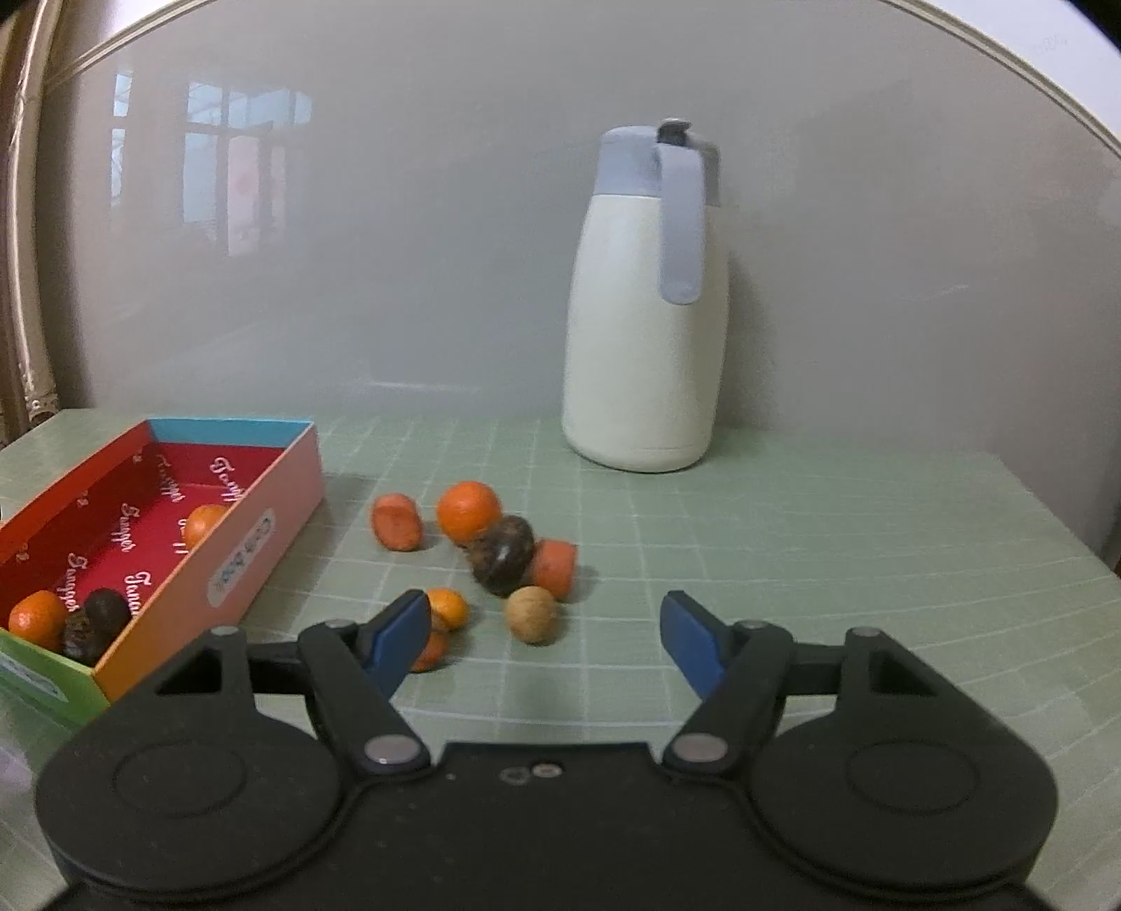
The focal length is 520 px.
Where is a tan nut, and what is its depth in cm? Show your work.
Position in the image: (534, 613)
Edges: (526, 643), (537, 586)
Apparent span = √((537 − 526)² + (643 − 586)²) = 58 px
Actual span ≈ 2.7 cm
Depth = focal length × actual span ÷ apparent span = 520 × 2.7 ÷ 58 = 24.2 cm
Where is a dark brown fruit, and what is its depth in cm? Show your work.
Position in the image: (501, 554)
Edges: (475, 580), (534, 532)
Apparent span = √((534 − 475)² + (580 − 532)²) = 76 px
Actual span ≈ 3.9 cm
Depth = focal length × actual span ÷ apparent span = 520 × 3.9 ÷ 76 = 26.7 cm
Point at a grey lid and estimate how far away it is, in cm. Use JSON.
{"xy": [628, 164], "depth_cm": 31.6}
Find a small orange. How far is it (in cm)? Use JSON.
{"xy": [448, 607], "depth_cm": 23.8}
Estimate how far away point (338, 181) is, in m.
0.43
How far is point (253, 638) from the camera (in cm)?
22.6
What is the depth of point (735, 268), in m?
0.45
